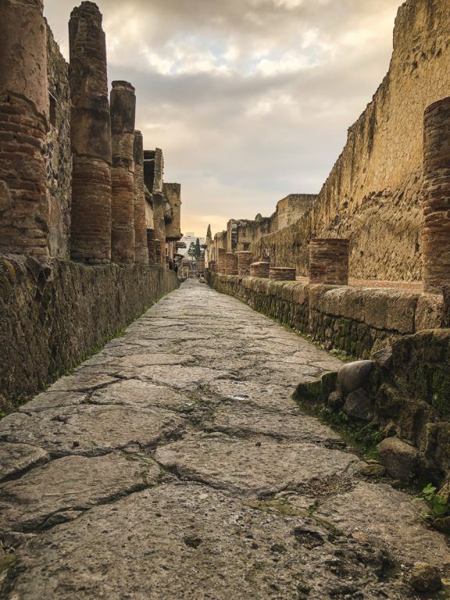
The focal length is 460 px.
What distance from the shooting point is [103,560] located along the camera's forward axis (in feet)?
4.03

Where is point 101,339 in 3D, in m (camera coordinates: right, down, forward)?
(-1.29, 0.41, 4.79)

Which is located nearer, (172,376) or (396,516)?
(396,516)

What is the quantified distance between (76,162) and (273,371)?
4237 mm

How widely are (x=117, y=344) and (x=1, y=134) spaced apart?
7.97ft

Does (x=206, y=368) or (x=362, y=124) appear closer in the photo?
(x=206, y=368)

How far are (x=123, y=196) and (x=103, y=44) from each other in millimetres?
3027

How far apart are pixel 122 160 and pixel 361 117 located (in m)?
5.05

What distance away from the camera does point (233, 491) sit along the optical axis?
5.46ft

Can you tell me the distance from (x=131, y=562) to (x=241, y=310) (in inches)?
334

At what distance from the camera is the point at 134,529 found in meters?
1.38

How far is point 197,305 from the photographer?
10445 mm

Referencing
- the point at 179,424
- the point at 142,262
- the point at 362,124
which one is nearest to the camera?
the point at 179,424

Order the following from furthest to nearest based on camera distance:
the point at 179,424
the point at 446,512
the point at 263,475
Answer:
the point at 179,424 → the point at 263,475 → the point at 446,512

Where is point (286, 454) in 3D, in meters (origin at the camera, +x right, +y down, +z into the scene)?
(0.27, 0.68, 2.02)

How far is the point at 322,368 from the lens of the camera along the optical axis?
383 cm

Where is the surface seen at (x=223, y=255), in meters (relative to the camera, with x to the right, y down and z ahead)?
(-0.05, -2.00, 20.55)

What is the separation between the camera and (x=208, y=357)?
4.14 meters

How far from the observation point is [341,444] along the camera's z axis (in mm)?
2166

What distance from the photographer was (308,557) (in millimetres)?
1280

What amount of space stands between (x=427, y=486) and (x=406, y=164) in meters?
6.87

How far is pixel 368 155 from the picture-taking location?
9.16 meters

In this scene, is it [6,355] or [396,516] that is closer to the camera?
[396,516]
